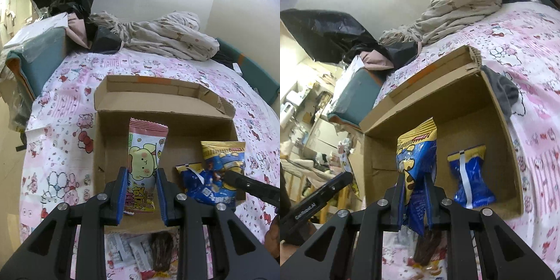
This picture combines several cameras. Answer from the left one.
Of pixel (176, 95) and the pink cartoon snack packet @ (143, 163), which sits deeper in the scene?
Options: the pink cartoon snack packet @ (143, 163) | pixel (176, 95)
pixel (176, 95)

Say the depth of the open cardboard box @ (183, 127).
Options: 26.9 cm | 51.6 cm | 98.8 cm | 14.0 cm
26.9 cm

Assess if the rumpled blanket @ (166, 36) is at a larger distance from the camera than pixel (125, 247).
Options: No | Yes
Yes

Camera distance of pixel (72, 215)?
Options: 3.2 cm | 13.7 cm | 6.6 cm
6.6 cm

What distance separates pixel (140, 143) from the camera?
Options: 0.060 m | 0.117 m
0.117 m

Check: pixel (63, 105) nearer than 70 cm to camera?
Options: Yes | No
Yes

